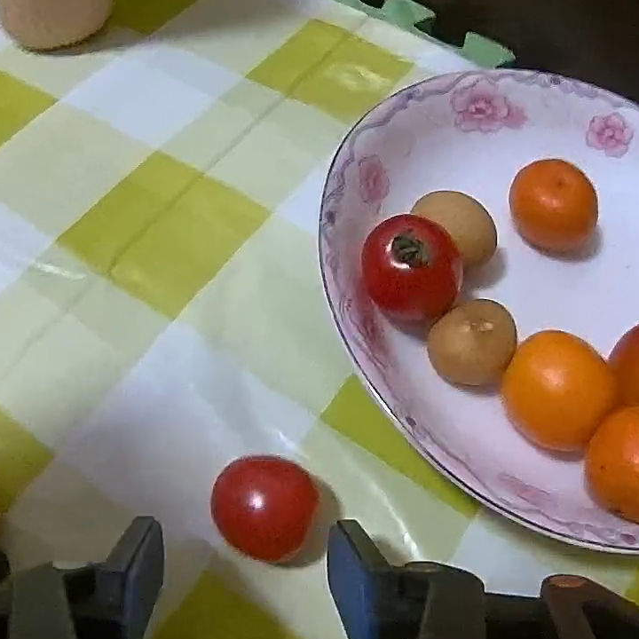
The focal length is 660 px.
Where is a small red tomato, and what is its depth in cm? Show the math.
Pixel: (264, 500)
Endpoints: (215, 481), (309, 528)
Size in the image = sqrt((309 - 215)**2 + (528 - 481)**2) = 105 px
Actual size ~ 2.6 cm
Distance from the camera = focal length * actual size / size in the image = 660 * 2.6 / 105 = 16.3 cm
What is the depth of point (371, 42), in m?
0.28
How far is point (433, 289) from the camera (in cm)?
17.6
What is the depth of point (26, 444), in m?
0.19
